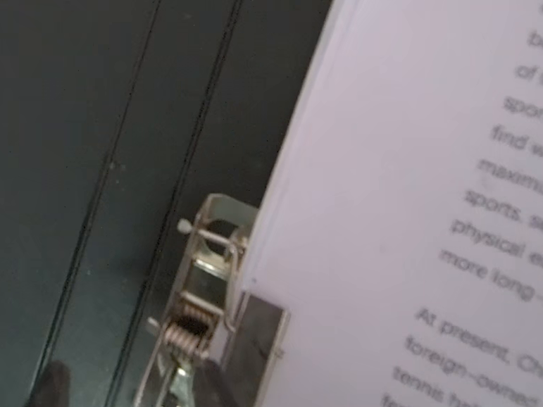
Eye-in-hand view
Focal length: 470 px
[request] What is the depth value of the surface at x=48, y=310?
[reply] 0.122 m
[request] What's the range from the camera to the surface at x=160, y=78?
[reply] 0.115 m
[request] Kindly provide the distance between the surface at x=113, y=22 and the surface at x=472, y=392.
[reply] 0.111 m
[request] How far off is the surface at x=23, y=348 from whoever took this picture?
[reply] 0.123 m
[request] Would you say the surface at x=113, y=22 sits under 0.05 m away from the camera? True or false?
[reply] False
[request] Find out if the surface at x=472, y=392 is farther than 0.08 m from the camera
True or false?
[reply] True
